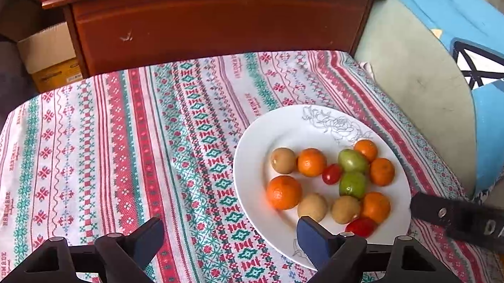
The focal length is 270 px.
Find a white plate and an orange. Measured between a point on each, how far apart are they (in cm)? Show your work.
White plate: pixel (297, 127), depth ≈ 30.8 cm
Orange: pixel (283, 190), depth ≈ 23.0 cm
Offset across the image ≈ 7.2 cm
Depth offset = 30.8 - 23.0 = 7.8 cm
Total distance = sqrt(offset across the image^2 + depth offset^2) = sqrt(7.2^2 + 7.8^2) = 10.6 cm
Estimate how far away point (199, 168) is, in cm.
26.5
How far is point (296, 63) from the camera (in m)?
0.389
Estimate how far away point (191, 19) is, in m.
0.303
